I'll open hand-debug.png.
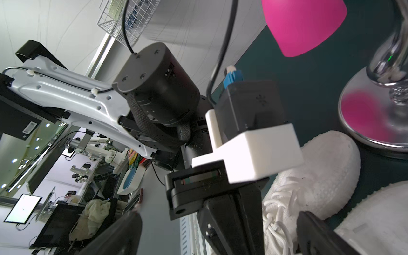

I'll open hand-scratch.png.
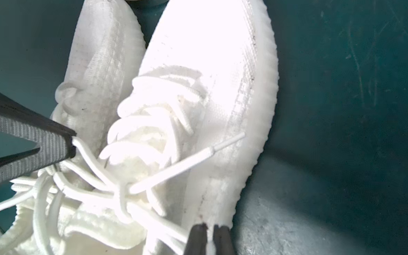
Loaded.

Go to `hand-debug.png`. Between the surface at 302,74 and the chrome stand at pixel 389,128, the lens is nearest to the chrome stand at pixel 389,128.
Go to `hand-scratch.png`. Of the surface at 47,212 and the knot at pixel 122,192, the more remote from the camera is the surface at 47,212.
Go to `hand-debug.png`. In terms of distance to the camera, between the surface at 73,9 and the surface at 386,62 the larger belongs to the surface at 73,9.
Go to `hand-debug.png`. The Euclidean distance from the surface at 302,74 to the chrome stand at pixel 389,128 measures 0.208 m.
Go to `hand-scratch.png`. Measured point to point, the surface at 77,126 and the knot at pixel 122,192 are 0.078 m apart.
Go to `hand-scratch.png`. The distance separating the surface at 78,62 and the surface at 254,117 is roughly 0.158 m.
